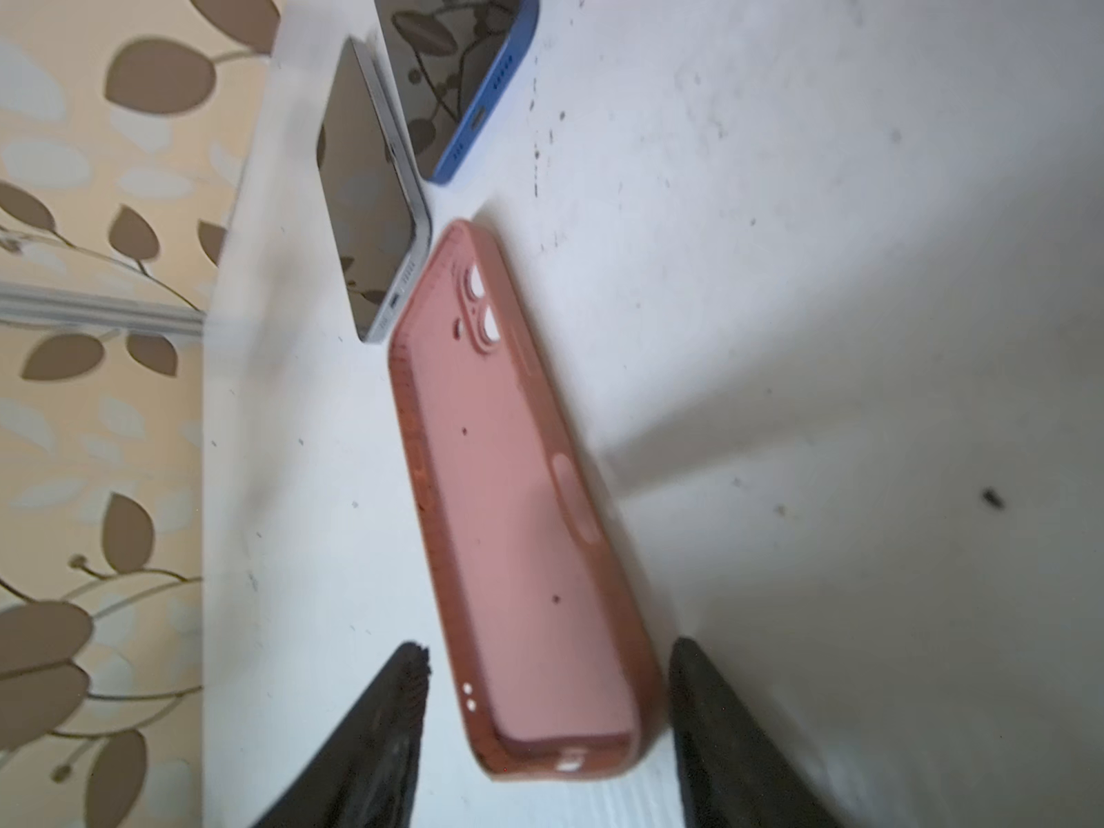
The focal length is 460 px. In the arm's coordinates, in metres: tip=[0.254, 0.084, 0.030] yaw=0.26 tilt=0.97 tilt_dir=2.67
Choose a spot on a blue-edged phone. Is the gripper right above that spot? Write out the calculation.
Blue-edged phone: at (458, 44)
Spot straight below the gripper: (600, 643)
Gap right in the picture ≈ -0.057 m
Gap up in the picture ≈ 0.178 m
Picture right, in the arm's axes = (cos(yaw), sin(yaw)) = (cos(0.26), sin(0.26)) = (0.966, 0.257)
Picture up, in the arm's axes = (-sin(yaw), cos(yaw)) = (-0.257, 0.966)
Move = gap right × picture right + gap up × picture up = -0.057 × (0.966, 0.257) + 0.178 × (-0.257, 0.966) = (-0.101, 0.157) m
Goal = tip + move = (0.254, 0.084) + (-0.101, 0.157) = (0.153, 0.241) m
Length of the move = √((-0.101)² + 0.157²) = 0.187 m
Lined up (within 0.02 m)? 0.187 ≥ 0.02, so no
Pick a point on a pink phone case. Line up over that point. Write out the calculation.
Pink phone case: at (555, 668)
Spot straight below the gripper: (600, 643)
Gap right in the picture ≈ -0.022 m
Gap up in the picture ≈ -0.013 m
Picture right, in the arm's axes = (cos(yaw), sin(yaw)) = (cos(0.26), sin(0.26)) = (0.966, 0.257)
Picture up, in the arm's axes = (-sin(yaw), cos(yaw)) = (-0.257, 0.966)
Move = gap right × picture right + gap up × picture up = -0.022 × (0.966, 0.257) + (-0.013) × (-0.257, 0.966) = (-0.018, -0.018) m
Goal = tip + move = (0.254, 0.084) + (-0.018, -0.018) = (0.236, 0.066) m
Length of the move = √((-0.018)² + (-0.018)²) = 0.025 m
Lined up to begin with (within 0.02 m)? 0.025 ≥ 0.02, so no
